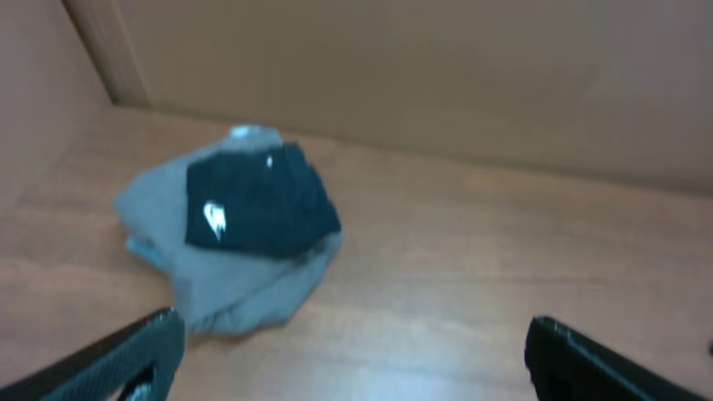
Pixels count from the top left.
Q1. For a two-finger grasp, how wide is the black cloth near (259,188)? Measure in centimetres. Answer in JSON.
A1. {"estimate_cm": 18.6}

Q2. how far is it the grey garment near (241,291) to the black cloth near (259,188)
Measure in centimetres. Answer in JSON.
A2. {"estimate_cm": 13.8}

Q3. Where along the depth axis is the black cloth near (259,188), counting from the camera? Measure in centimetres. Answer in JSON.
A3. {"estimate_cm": 49.7}

